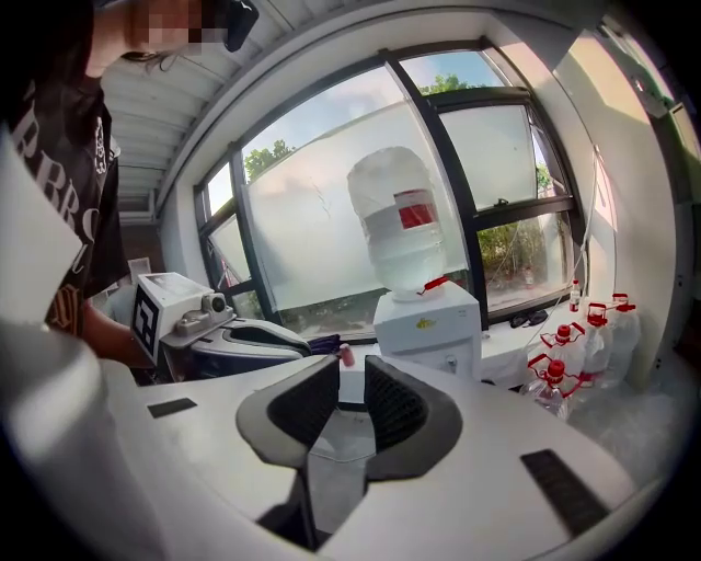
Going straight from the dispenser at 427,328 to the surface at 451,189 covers 829 mm.
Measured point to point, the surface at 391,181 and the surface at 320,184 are 884 mm apart.
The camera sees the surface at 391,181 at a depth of 420 mm.
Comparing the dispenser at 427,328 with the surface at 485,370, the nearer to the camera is the dispenser at 427,328.
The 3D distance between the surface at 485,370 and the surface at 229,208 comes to 2453 mm.
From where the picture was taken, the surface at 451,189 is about 796 mm away.
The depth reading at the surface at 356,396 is 931 mm.
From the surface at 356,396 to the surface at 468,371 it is 763 mm.
